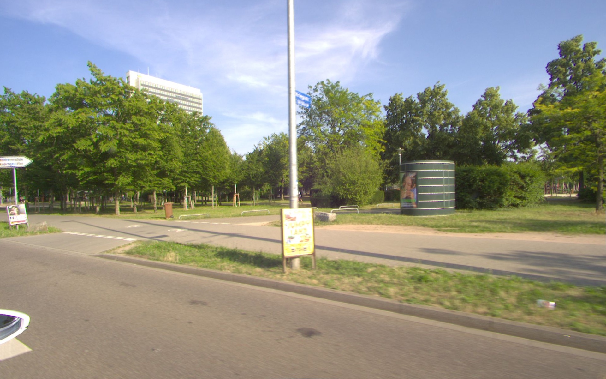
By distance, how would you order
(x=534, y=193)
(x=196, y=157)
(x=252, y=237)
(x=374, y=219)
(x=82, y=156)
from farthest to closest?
(x=196, y=157) > (x=82, y=156) > (x=534, y=193) > (x=374, y=219) > (x=252, y=237)

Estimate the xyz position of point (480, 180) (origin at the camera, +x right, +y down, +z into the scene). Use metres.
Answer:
(10.38, -0.81, 18.12)

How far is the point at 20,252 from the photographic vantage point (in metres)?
9.06

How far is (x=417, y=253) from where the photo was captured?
715cm

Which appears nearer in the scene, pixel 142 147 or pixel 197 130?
pixel 142 147

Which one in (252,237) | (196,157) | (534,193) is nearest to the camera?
(252,237)

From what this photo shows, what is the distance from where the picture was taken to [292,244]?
5.83 meters

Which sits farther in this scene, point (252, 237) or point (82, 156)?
point (82, 156)

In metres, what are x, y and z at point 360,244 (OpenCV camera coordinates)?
(1.55, 1.29, 8.42)

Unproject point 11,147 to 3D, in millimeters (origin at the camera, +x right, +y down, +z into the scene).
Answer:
(-28375, -4492, 30086)

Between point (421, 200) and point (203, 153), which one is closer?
point (421, 200)

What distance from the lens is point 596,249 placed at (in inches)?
277

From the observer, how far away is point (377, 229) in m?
11.2

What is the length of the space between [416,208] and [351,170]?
984 cm

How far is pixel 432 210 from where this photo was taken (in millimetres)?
15408

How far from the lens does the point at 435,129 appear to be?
41074 millimetres

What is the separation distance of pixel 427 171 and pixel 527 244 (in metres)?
8.08

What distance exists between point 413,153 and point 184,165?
2844 cm

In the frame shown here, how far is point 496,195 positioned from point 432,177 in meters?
7.89

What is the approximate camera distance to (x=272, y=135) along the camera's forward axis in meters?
52.8

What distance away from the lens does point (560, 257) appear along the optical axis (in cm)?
639

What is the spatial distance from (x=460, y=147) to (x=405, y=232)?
30.3 meters

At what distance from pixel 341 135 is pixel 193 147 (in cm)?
1565
